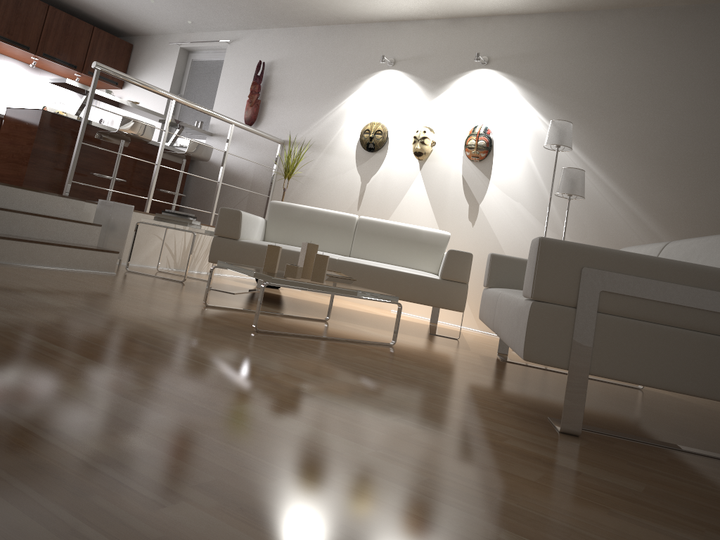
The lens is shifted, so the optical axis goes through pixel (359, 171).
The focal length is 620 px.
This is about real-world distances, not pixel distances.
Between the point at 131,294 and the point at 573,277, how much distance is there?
2.29m

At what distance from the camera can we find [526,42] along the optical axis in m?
5.42

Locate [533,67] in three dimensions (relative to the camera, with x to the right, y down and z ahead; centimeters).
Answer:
(150, -90, 534)

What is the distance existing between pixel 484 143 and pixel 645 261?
11.5 feet

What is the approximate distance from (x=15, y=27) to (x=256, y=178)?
333 cm

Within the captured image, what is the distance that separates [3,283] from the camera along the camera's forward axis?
276 centimetres

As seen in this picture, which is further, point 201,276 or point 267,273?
point 201,276

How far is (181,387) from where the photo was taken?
61.3 inches

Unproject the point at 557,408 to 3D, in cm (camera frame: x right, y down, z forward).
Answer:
(73, 87, 227)

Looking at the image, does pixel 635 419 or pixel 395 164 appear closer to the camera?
pixel 635 419

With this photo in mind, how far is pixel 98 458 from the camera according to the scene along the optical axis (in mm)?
1012

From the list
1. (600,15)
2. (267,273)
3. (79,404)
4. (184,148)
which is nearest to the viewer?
(79,404)

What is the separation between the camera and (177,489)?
0.95m

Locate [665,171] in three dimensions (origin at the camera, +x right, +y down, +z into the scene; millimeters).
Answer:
(2290, 3, 4615)

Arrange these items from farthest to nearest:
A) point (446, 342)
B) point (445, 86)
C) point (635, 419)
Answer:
1. point (445, 86)
2. point (446, 342)
3. point (635, 419)

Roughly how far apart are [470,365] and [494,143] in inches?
109

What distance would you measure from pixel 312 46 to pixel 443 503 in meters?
5.98

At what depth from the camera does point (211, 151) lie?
6.68 metres

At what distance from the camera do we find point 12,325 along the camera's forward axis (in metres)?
1.90

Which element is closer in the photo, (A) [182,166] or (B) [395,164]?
(B) [395,164]

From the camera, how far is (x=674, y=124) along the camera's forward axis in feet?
15.3

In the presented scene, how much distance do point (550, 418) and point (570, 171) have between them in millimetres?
2586

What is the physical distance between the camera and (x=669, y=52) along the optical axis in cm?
479
